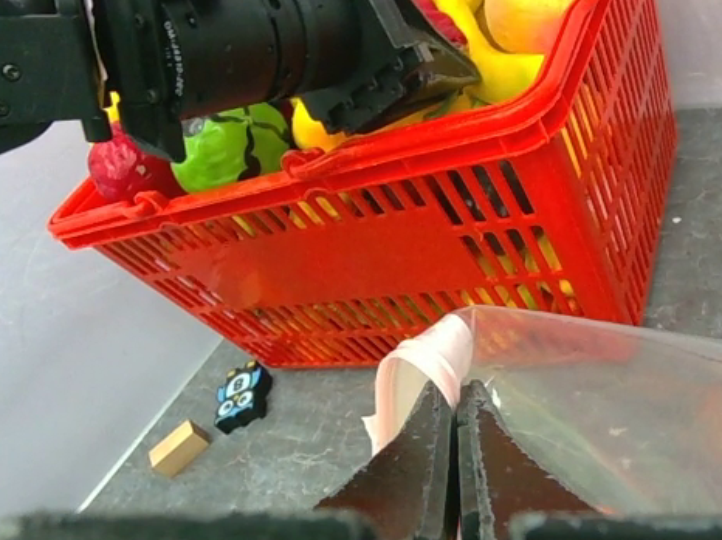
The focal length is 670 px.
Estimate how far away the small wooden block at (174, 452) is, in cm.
63.6
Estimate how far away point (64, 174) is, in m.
0.691
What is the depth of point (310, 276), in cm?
48.4
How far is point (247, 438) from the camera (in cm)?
63.1
